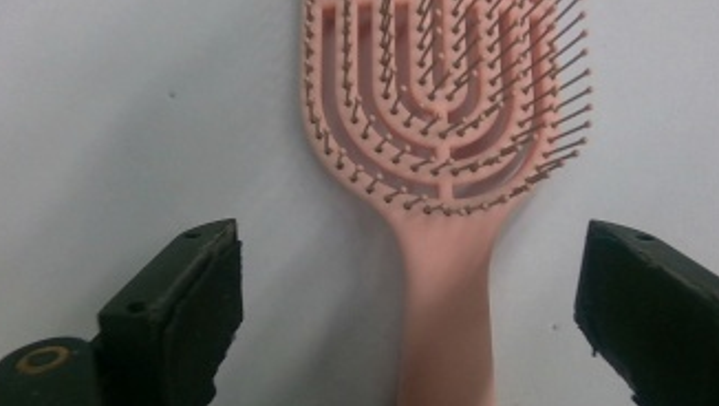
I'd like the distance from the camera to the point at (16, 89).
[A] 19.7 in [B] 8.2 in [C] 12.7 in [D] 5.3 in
D

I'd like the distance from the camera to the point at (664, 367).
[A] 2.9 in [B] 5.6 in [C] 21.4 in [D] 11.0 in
A

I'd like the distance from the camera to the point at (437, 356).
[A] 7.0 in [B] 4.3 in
B

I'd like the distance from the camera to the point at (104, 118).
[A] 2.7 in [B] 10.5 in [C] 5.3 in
C

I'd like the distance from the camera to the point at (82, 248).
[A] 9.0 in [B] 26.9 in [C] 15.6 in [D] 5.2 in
D

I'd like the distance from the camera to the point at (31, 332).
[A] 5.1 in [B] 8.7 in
A

